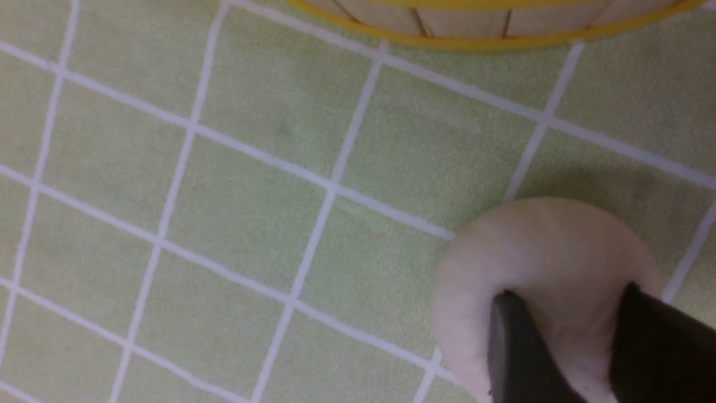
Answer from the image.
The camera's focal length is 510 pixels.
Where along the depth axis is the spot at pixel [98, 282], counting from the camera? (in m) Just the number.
0.179
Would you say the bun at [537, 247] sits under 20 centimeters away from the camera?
yes
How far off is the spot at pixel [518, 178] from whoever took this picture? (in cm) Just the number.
13.8
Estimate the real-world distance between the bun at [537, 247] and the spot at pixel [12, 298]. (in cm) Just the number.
18.7
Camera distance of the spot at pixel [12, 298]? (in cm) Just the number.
18.8
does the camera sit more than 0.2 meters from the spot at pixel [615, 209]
no
